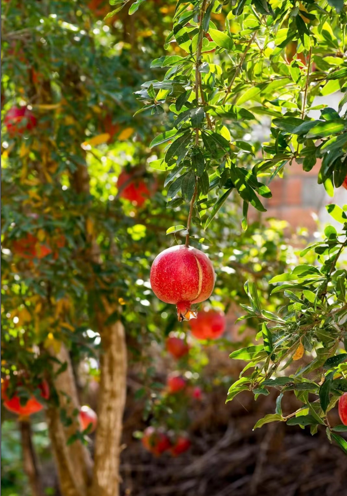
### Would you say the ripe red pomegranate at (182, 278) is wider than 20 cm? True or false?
false

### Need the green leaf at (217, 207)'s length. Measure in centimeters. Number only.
6

